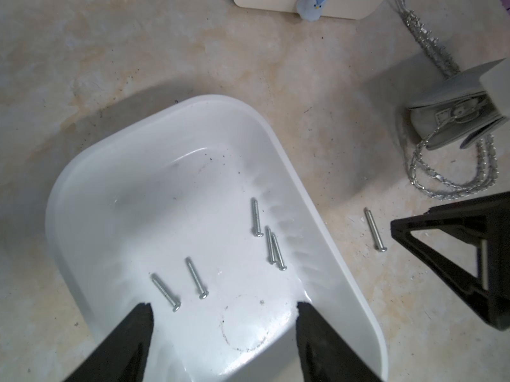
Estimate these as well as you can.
[request] The screw seen at x=175, y=301 closer than 29 cm to the fingertips? (Y/N)
[reply] Y.
